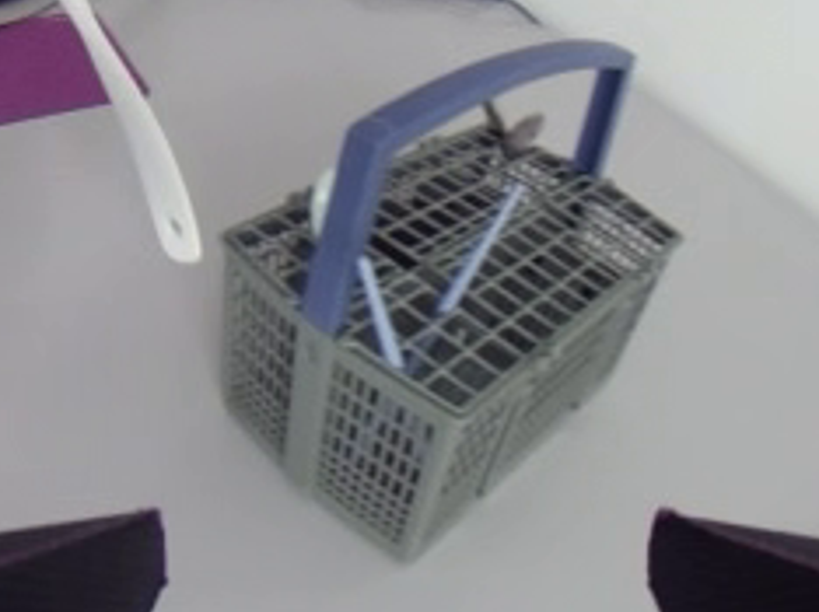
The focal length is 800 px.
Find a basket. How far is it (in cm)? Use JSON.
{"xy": [397, 438], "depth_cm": 33.5}
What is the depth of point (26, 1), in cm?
82.6
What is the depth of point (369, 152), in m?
0.276
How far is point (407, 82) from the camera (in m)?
0.802
